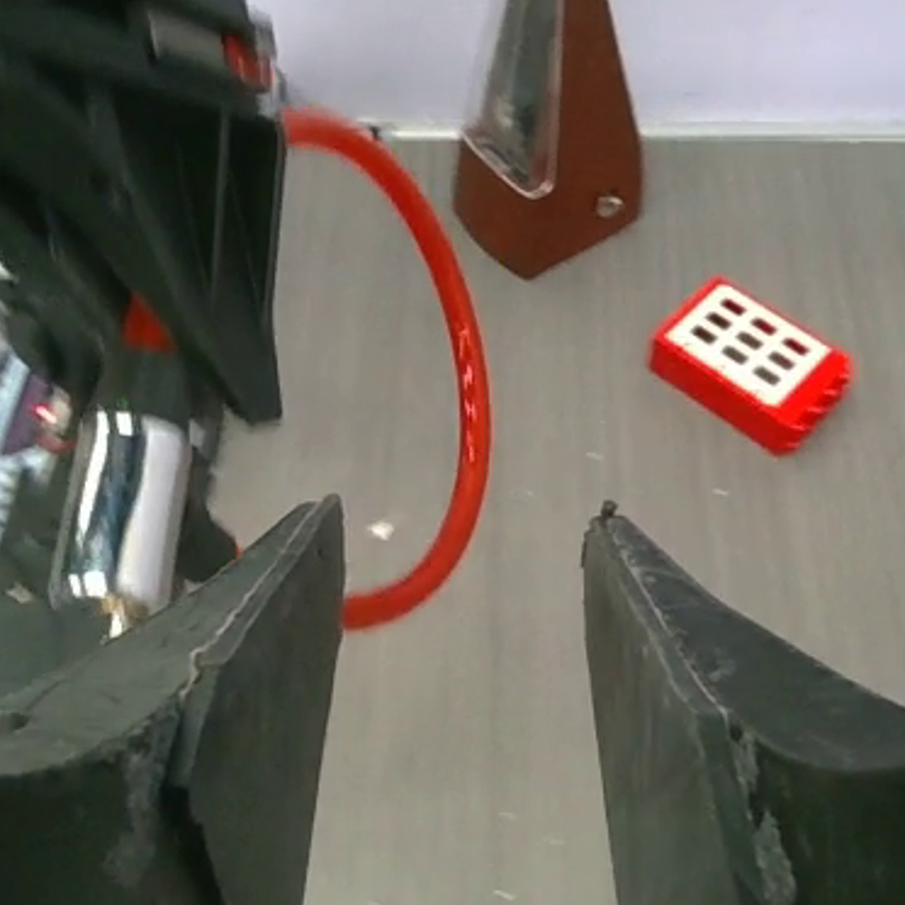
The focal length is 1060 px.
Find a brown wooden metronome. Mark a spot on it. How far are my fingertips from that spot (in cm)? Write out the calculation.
Where the fingertips would meet: pixel (453, 526), depth ~ 14.9 cm
Brown wooden metronome: pixel (551, 137), depth ~ 61.1 cm
Ahead = object depth - fingertip depth = 61.1 - 14.9 = 46.2 cm
Right of the fingertips ~ 4.7 cm
Down from the fingertips ~ -17.3 cm
Straight-line distance = sqrt(ahead**2 + right**2 + down**2) = sqrt(46.2**2 + 4.7**2 + (-17.3)**2) = 49.6 cm
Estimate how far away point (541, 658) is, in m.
0.535
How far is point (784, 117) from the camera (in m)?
0.808
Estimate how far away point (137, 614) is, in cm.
21.8
